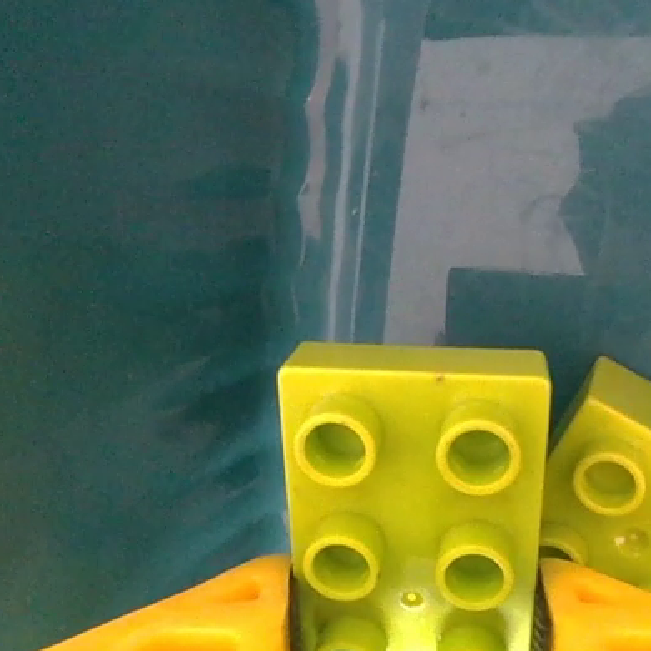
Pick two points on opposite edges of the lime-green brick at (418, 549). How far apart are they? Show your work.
Physical size: about 3.1 cm
Endpoints: (292, 545), (537, 554)
Size in the image = sqrt((537 - 292)^2 + (554 - 545)^2) = 245 px
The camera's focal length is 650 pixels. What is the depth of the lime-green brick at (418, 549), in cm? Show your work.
Distance from the camera = focal length * physical size / size in the image = 650 * 3.1 / 245 = 8.2 cm
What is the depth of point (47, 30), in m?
0.068
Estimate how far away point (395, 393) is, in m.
0.075
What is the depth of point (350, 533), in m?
0.078
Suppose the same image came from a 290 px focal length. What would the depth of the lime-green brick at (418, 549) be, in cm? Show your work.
Distance from the camera = focal length * physical size / size in the image = 290 * 3.1 / 245 = 3.7 cm
